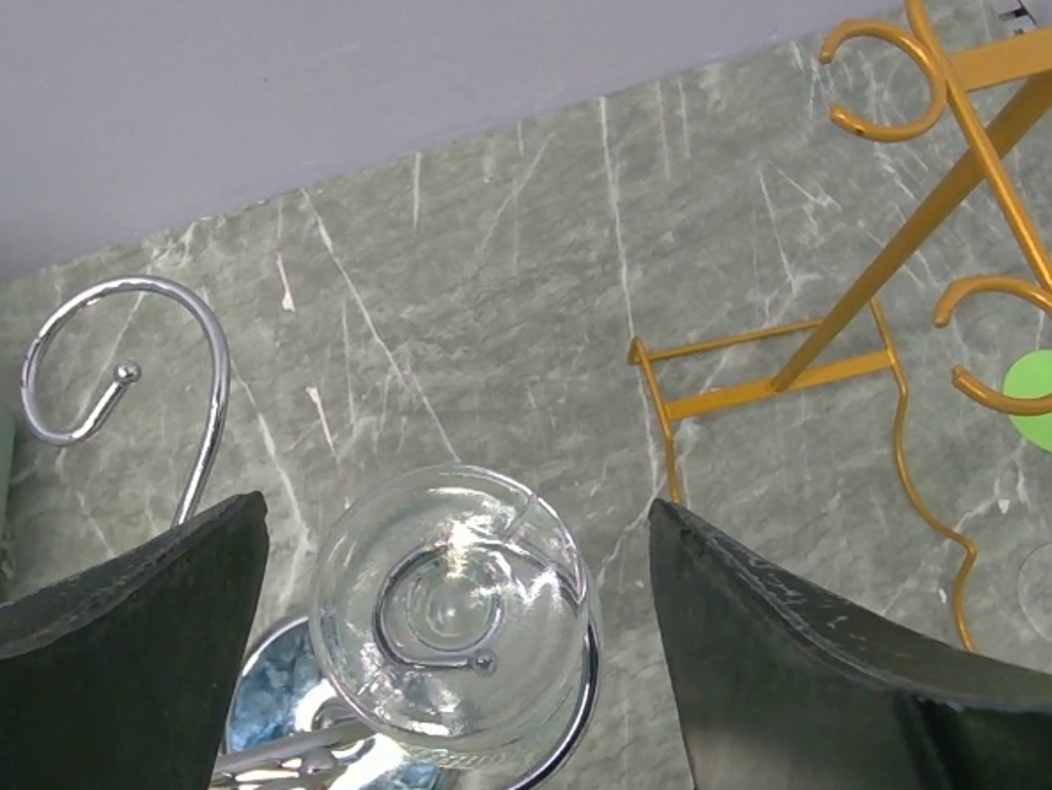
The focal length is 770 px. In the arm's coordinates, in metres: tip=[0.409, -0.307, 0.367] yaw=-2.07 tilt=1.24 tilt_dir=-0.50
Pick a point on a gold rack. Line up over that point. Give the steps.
Gold rack: pixel (1044, 55)
Where the gripper would land: (457, 524)
Offset right in the picture ≈ 0.148 m
Offset up in the picture ≈ 0.123 m
Picture right, in the arm's axes = (cos(yaw), sin(yaw)) = (cos(-2.07), sin(-2.07)) = (-0.479, -0.878)
Picture up, in the arm's axes = (-sin(yaw), cos(yaw)) = (0.878, -0.479)
Move = offset right · picture right + offset up · picture up = 0.148 · (-0.479, -0.878) + 0.123 · (0.878, -0.479) = (0.037, -0.189) m
Target = tip + move = (0.409, -0.307) + (0.037, -0.189) = (0.446, -0.496) m
Distance to move = √(0.037² + (-0.189)²) = 0.193 m
Lined up before moving (within 0.02 m)? 0.193 ≥ 0.02, so no
